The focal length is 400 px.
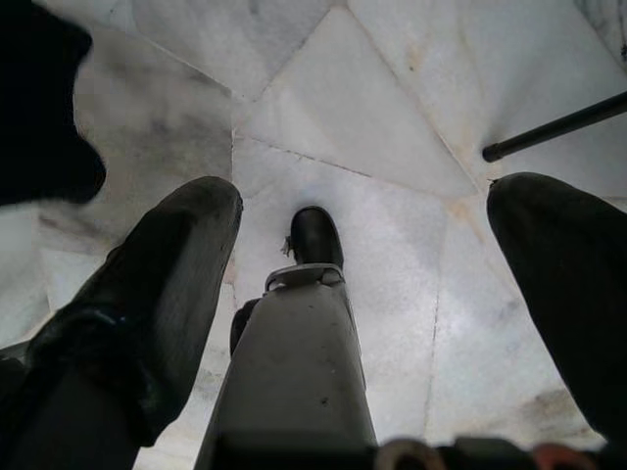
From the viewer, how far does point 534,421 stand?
0.70m

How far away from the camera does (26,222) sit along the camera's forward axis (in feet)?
2.08

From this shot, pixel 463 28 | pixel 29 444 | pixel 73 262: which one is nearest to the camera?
pixel 29 444

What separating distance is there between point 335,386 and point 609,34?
2.233 feet

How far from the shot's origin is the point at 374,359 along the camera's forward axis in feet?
2.20

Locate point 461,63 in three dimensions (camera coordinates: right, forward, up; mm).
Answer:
(211, 565, 239)

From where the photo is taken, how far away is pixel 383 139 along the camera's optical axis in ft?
1.97

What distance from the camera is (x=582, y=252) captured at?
0.07 m

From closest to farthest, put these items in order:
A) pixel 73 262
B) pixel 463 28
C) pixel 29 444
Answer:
1. pixel 29 444
2. pixel 463 28
3. pixel 73 262

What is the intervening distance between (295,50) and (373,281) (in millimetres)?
370

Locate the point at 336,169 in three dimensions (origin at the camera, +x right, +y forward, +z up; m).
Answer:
(0.035, 0.616, 0.094)

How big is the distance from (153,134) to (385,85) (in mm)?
353

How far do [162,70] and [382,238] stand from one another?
1.365 feet

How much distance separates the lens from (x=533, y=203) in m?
0.08

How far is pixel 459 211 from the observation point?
62.0 cm

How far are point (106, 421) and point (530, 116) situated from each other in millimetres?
658

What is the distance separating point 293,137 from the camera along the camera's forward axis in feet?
1.96

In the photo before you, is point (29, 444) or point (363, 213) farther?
point (363, 213)

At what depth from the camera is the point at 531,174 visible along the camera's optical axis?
92mm

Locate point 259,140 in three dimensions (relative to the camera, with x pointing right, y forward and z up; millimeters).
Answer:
(-82, 593, 134)

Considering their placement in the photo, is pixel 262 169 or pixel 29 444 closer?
pixel 29 444

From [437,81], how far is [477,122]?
8.5cm
